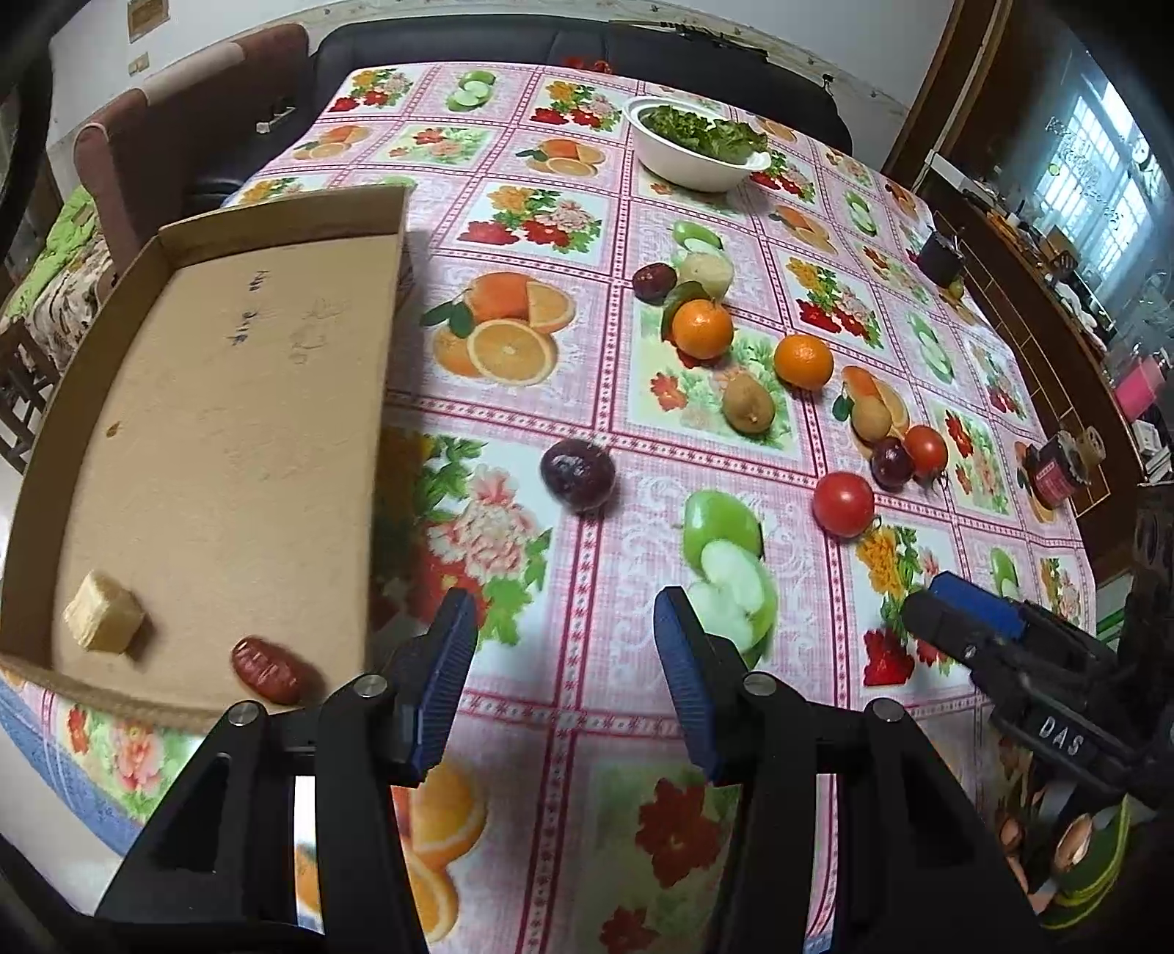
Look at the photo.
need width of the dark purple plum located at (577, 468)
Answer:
0.030 m
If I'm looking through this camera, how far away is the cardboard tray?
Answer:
0.165 m
